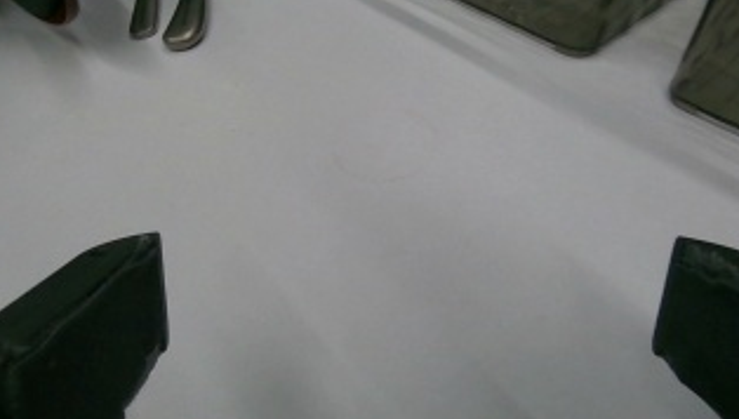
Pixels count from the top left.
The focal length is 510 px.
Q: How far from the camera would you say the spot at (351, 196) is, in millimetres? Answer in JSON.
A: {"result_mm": 172}
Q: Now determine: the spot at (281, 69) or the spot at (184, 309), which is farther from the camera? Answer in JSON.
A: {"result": "spot at (281, 69)"}
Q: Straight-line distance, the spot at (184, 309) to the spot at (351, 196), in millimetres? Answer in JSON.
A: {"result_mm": 63}
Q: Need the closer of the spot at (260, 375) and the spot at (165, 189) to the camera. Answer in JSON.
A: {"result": "spot at (260, 375)"}
